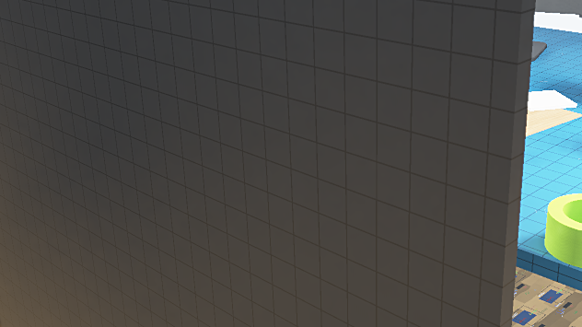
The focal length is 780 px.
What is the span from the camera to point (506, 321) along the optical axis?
2.255 feet

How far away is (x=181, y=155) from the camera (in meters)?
0.969

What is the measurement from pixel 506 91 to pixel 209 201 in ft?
1.477

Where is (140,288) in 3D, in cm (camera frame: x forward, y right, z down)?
(115.5, -22.2, 18.4)

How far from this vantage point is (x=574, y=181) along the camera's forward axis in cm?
114.9

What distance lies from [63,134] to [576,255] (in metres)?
0.754

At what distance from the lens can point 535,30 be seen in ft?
6.685

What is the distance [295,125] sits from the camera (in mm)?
798

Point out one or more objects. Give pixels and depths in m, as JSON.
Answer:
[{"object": "tile", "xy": [548, 100], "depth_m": 1.476}]

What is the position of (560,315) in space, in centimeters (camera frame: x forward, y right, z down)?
(243.2, 83.4, 47.0)

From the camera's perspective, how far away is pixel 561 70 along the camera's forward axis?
1687mm

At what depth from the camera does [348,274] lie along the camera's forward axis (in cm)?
80.5

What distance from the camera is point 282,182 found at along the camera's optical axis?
0.840m
